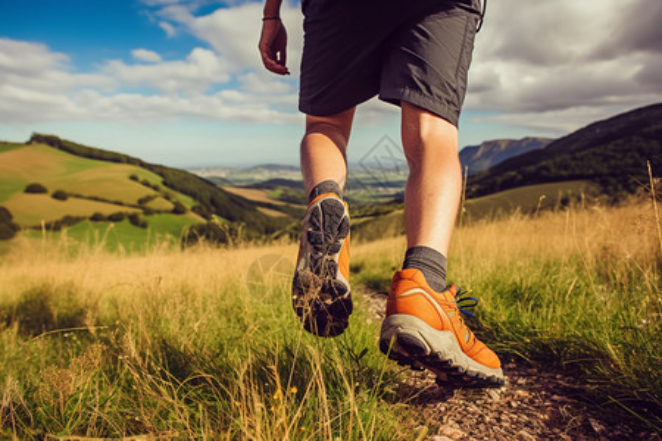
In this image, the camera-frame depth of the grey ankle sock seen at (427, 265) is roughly 0.859 m.
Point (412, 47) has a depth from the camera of 0.877 m.
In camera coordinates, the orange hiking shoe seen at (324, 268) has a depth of 0.859 m.
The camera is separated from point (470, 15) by 0.886 m.
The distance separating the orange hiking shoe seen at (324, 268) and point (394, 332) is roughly 0.173 m.
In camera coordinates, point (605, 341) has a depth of 0.905 m.
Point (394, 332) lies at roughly 0.836 m from the camera.
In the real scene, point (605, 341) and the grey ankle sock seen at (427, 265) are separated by 0.393 m, point to point.
